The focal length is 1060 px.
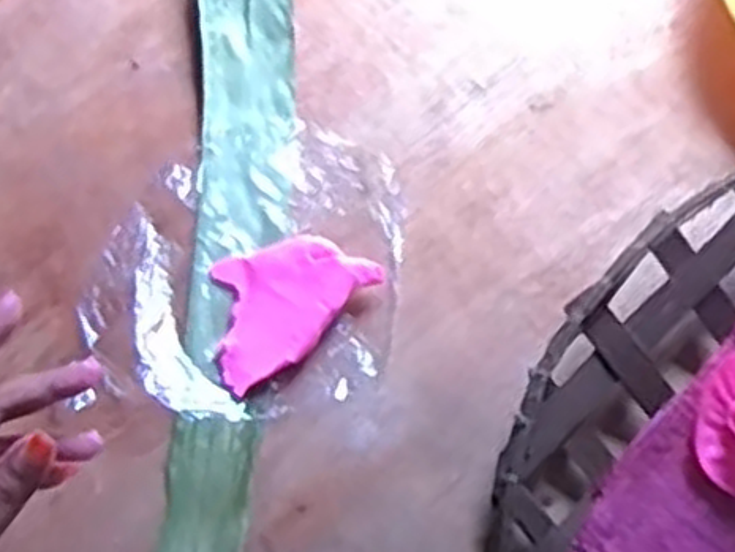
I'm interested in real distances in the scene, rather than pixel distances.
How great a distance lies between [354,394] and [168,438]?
97mm

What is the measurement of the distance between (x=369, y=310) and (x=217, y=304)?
0.261ft

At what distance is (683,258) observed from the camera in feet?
1.746

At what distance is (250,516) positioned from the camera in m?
0.517

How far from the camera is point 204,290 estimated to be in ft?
1.819

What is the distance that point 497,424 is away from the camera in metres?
0.534

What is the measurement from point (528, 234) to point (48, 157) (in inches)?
10.48

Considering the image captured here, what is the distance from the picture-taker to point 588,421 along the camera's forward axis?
52.8cm

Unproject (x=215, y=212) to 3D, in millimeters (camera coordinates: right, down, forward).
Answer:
(-83, -34, 567)

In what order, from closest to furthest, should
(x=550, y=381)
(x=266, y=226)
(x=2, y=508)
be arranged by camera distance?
(x=2, y=508), (x=550, y=381), (x=266, y=226)

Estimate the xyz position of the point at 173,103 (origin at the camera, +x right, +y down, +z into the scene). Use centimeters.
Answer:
(-11.1, -9.8, 59.1)

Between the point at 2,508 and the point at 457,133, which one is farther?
the point at 457,133

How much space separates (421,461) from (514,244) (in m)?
0.127

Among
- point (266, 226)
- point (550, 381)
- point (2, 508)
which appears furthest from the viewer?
point (266, 226)

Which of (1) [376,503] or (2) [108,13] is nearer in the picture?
(1) [376,503]

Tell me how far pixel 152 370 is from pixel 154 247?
0.240 feet

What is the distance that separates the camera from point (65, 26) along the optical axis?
60.5 centimetres

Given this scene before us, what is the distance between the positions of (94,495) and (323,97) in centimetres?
25.1

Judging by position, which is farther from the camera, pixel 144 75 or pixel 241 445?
pixel 144 75

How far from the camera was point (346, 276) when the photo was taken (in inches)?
21.32

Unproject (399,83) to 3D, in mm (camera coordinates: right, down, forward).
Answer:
(16, -108, 605)

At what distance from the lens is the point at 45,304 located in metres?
0.546

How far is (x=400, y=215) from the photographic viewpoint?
575 millimetres
